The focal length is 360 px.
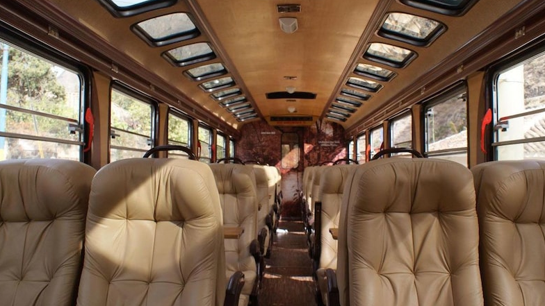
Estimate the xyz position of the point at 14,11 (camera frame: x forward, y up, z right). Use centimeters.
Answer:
(216, 85, -154)

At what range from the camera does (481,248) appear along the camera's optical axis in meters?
1.75

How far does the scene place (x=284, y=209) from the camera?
1104 centimetres

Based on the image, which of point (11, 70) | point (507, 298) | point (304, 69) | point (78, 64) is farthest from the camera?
point (304, 69)

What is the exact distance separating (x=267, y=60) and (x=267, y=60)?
0.03 metres

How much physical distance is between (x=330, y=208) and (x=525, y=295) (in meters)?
2.72

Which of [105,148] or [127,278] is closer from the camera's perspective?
[127,278]

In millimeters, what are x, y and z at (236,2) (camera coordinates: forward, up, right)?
(2964, 1268, -298)

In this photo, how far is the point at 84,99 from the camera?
322 centimetres

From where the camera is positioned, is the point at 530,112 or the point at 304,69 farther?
the point at 304,69

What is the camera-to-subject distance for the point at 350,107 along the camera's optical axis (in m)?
7.74

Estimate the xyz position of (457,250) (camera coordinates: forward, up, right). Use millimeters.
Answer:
(1669, -457, 868)

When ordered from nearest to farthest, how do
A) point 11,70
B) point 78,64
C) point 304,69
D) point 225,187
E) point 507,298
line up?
point 507,298 < point 11,70 < point 78,64 < point 225,187 < point 304,69

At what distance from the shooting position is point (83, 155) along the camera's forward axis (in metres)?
3.22

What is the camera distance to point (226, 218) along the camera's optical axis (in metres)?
3.86

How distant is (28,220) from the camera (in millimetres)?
1862

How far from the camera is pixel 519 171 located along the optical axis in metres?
1.70

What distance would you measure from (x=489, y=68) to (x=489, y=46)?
35 cm

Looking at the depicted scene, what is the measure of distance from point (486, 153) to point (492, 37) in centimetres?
102

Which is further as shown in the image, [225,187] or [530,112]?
[225,187]

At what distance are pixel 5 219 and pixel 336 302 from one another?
68.1 inches

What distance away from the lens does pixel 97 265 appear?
5.51ft

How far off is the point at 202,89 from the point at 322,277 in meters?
3.75
